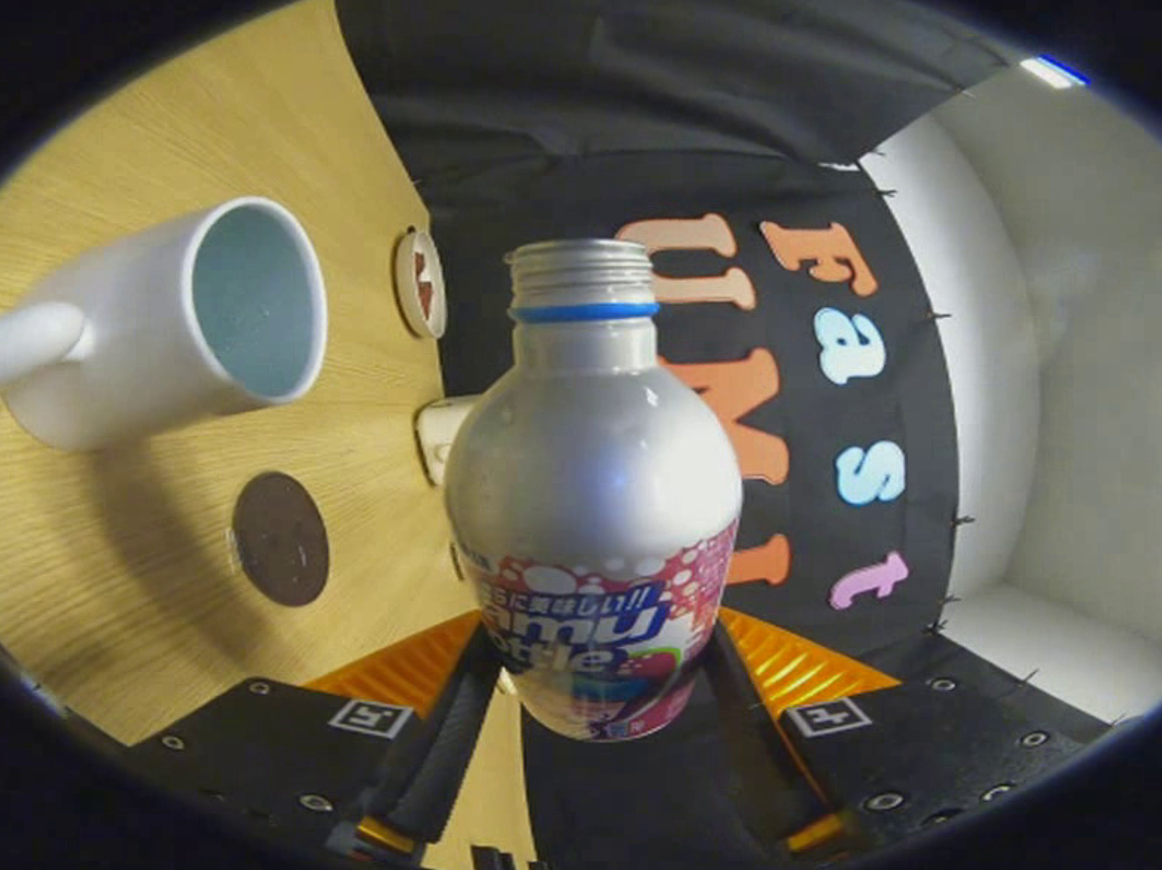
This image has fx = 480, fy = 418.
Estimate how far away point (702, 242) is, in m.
0.796
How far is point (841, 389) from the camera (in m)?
0.838
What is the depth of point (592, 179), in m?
0.755
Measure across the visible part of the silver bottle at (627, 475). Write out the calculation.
Actual size ≈ 6.1 cm
Edge pixels: (456, 535), (727, 441)
Size in pixels = √((727 − 456)² + (535 − 441)²) = 287 px
